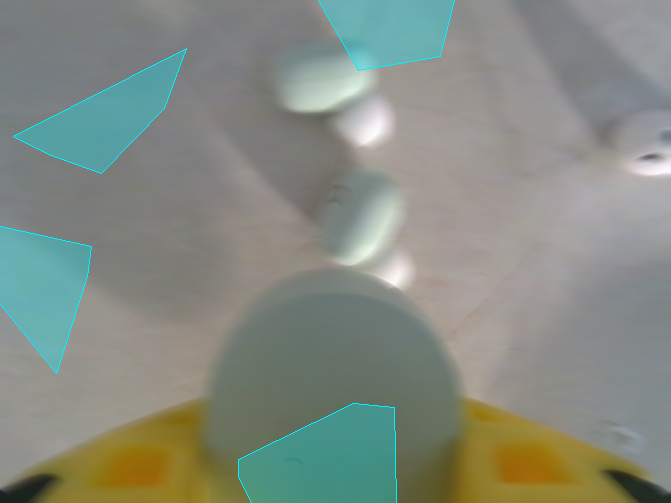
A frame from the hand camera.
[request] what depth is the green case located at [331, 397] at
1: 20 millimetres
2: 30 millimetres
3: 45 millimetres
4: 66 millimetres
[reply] 4
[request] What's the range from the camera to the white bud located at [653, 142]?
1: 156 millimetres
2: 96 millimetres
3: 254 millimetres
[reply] 2
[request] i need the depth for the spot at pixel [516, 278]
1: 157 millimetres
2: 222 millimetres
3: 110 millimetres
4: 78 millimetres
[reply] 3
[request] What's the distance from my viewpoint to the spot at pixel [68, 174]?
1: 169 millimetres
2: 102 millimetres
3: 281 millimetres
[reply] 2
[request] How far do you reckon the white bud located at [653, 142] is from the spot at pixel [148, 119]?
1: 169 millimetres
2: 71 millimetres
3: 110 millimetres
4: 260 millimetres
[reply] 3
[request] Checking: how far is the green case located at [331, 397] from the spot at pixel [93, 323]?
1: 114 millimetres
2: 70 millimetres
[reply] 2
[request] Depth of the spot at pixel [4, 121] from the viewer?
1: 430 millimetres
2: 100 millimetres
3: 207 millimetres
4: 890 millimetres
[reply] 2
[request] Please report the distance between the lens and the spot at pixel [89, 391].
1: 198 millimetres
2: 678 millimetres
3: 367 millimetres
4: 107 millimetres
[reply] 4
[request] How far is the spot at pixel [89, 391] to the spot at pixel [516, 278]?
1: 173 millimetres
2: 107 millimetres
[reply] 2
